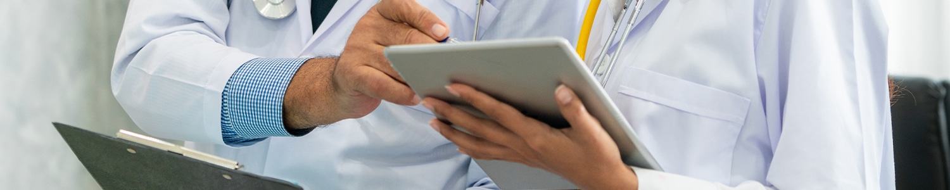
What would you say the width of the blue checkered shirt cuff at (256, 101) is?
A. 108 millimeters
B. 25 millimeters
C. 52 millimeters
A.
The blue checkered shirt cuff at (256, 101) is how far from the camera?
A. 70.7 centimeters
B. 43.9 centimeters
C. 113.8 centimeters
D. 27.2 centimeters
C.
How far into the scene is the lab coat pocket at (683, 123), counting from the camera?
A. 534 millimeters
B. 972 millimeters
B.
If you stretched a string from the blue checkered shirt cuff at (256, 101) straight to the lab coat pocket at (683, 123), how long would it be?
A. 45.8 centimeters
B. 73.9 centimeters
A.
